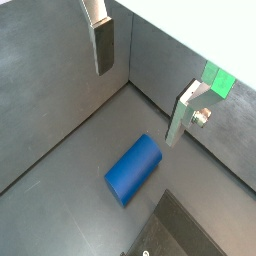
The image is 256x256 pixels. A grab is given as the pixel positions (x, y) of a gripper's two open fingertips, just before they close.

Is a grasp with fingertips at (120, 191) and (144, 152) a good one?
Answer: No

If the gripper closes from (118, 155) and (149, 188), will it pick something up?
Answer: Yes

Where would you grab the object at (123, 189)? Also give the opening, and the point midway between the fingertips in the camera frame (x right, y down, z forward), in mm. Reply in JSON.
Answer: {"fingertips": [[120, 154], [147, 190]], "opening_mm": 73, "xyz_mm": [16, 59, 295]}

